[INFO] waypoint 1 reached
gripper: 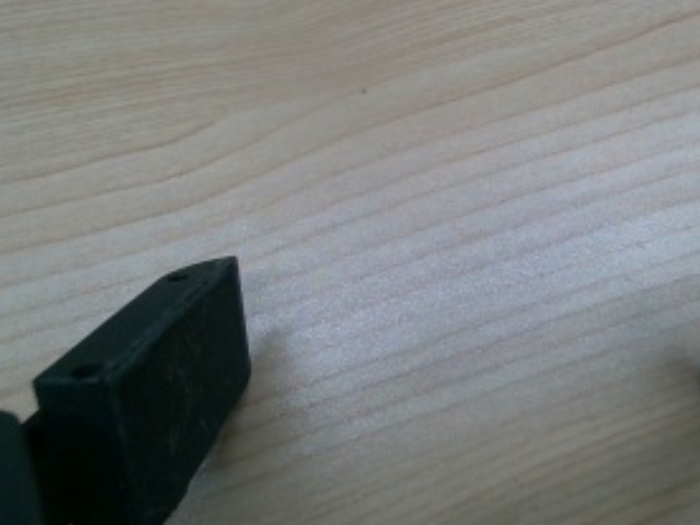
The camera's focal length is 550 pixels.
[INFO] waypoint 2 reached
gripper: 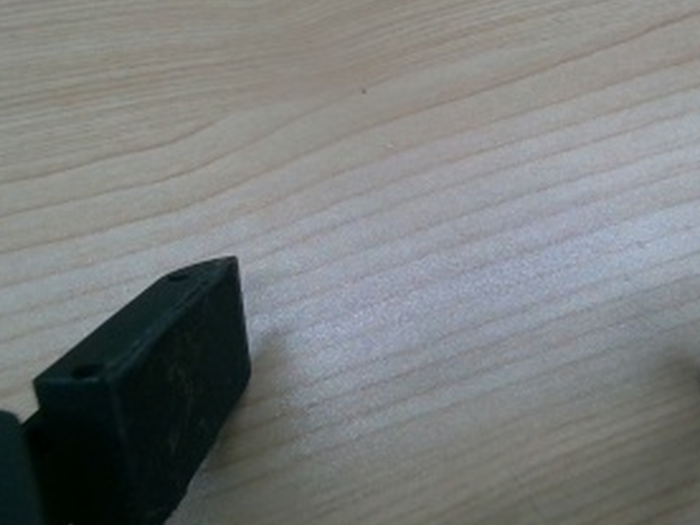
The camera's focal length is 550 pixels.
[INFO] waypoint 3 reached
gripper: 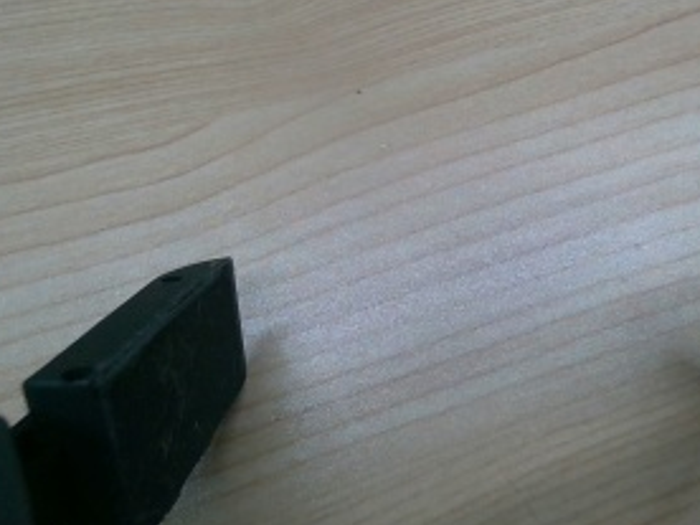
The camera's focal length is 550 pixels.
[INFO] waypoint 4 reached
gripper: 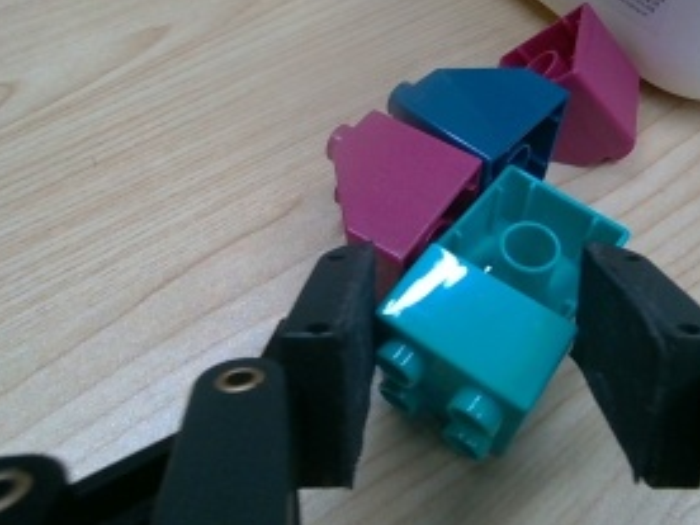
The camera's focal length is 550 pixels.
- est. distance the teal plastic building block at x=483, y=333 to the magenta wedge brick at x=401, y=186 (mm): 43
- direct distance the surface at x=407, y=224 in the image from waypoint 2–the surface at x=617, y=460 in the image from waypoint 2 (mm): 60
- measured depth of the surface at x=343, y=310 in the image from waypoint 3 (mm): 108
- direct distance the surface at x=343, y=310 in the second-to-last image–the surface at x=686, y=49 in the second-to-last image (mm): 108
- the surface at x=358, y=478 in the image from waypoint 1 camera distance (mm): 94
